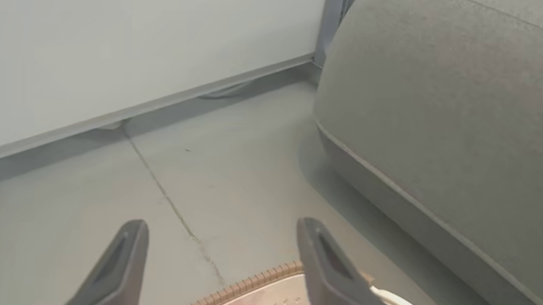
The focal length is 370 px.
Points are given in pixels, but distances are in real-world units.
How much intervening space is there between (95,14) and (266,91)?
1.420ft

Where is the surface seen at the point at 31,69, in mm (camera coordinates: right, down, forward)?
(-336, -119, 504)

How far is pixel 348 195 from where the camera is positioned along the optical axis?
65.5 cm

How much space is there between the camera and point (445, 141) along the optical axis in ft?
1.389

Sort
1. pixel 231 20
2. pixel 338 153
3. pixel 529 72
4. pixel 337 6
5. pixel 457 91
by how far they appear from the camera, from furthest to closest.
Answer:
pixel 337 6
pixel 231 20
pixel 338 153
pixel 457 91
pixel 529 72

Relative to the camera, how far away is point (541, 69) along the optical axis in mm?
350

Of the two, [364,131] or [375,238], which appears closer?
[364,131]

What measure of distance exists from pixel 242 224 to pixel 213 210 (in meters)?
0.055

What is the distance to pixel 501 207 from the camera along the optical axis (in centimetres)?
39.2

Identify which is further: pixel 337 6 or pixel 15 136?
pixel 337 6

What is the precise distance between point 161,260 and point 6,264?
21.9 cm

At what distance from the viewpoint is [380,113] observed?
0.483 metres

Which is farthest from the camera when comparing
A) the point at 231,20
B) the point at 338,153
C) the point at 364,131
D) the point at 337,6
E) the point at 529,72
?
the point at 337,6

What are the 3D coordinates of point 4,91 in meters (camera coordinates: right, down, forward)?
(-0.373, -0.089, 0.496)

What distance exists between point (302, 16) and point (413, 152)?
439 millimetres

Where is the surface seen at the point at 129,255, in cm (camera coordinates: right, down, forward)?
(-3.4, 2.5, 8.5)

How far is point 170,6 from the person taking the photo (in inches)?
23.37

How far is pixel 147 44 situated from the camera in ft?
1.977

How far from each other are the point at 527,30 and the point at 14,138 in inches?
25.57

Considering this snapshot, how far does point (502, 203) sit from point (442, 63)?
15.3 cm

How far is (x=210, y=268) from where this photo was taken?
0.507 m

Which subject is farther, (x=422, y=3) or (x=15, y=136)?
(x=15, y=136)

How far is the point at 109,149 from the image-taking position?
2.208ft
